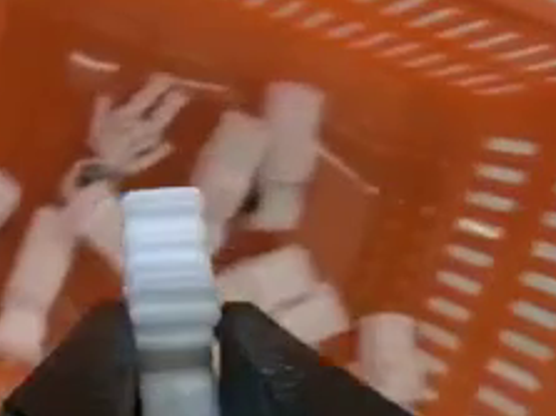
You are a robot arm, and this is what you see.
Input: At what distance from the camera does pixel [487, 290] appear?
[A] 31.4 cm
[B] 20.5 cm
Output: [B]
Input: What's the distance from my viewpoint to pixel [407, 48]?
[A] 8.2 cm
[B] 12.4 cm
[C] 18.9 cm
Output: [C]
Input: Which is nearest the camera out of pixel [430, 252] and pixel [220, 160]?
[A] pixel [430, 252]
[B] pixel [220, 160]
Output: [B]
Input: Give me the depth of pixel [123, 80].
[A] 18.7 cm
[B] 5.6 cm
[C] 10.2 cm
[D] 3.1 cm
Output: [A]
